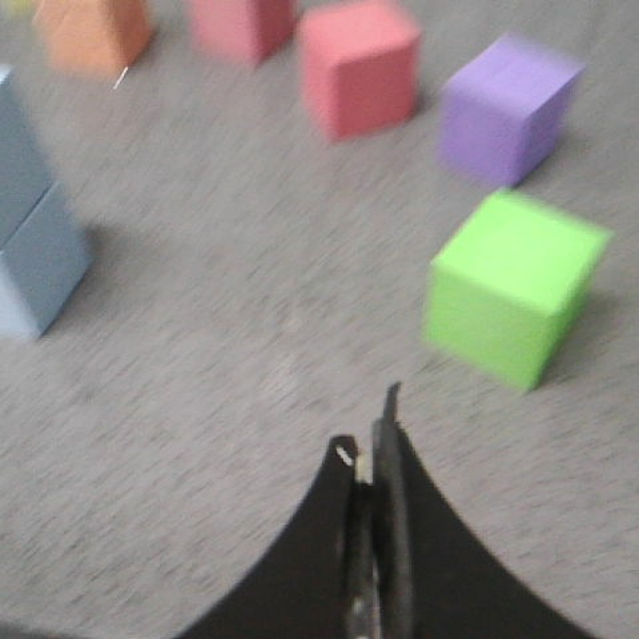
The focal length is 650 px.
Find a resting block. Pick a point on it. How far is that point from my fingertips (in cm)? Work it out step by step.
Where the fingertips would meet: at (374, 484), depth ≈ 11.7 cm
Resting block: at (360, 45), depth ≈ 43.0 cm
Forward = object depth - fingertip depth = 43.0 - 11.7 = 31.3 cm
Right of the fingertips ≈ -0.2 cm
Down from the fingertips ≈ -20.0 cm
Distance = √(forward² + right² + down²) = √(31.3² + (-0.2)² + (-20.0)²) = 37.1 cm
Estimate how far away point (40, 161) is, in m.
0.34
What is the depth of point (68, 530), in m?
0.28
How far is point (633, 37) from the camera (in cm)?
55.7
